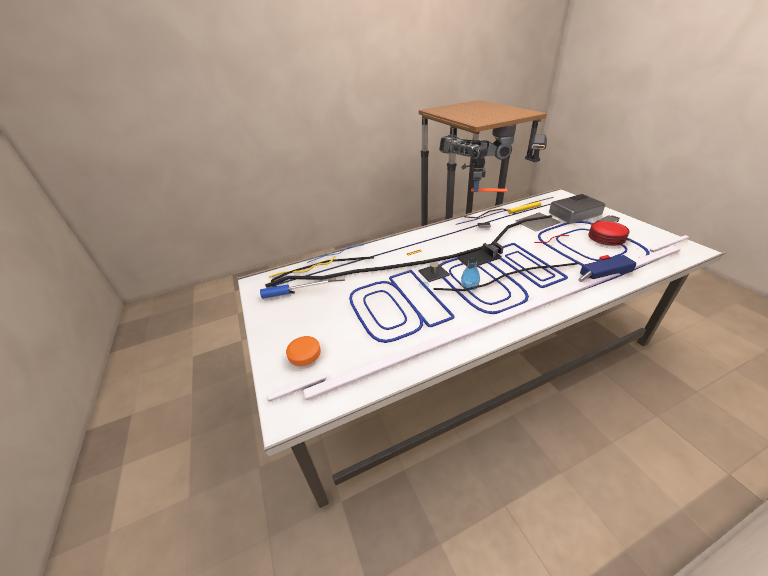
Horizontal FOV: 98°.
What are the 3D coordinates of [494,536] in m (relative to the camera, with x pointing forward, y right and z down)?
(1.492, 0.491, 1.103)

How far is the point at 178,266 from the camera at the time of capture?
3073 mm

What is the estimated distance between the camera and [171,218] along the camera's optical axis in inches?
111.75

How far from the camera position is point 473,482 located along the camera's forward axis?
1673mm

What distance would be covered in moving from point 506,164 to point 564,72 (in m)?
1.717

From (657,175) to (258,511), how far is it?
393.3 cm

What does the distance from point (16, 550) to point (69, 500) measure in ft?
1.097

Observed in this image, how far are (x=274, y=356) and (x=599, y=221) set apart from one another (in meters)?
1.994

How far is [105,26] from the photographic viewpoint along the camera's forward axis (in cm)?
210.8

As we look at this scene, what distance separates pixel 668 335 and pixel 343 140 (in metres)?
2.976

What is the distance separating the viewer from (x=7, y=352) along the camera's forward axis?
168.1 centimetres

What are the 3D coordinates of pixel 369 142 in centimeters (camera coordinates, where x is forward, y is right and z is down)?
(317.7, -13.7, -137.5)

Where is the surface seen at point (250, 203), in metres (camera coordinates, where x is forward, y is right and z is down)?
(3.034, -1.205, -0.763)

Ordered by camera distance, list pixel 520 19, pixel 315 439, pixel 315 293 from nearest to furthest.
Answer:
pixel 315 293, pixel 315 439, pixel 520 19

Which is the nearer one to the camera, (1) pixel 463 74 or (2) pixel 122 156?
(2) pixel 122 156

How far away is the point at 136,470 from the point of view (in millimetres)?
1838

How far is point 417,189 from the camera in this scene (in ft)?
12.029

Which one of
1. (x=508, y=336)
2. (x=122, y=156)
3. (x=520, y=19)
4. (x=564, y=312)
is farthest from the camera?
(x=520, y=19)

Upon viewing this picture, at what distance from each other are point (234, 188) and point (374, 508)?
2.635m

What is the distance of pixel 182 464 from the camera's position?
1.847 metres

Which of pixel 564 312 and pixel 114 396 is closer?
pixel 564 312

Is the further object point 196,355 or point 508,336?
point 196,355

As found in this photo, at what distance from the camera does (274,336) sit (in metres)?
1.536
